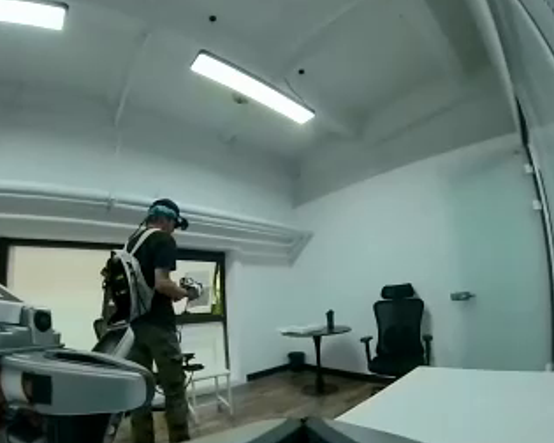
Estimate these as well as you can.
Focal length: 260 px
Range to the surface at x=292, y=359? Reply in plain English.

By my estimate, the surface at x=292, y=359 is 3.69 m from the camera.

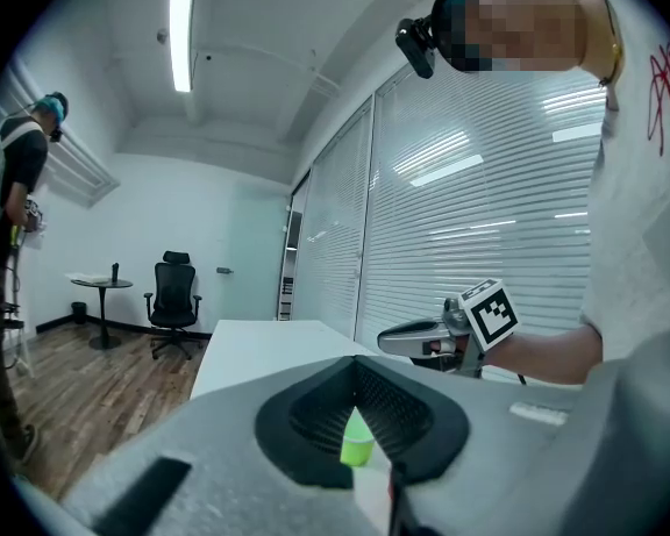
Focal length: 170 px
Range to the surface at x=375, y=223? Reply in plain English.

By my estimate, the surface at x=375, y=223 is 0.84 m from the camera.

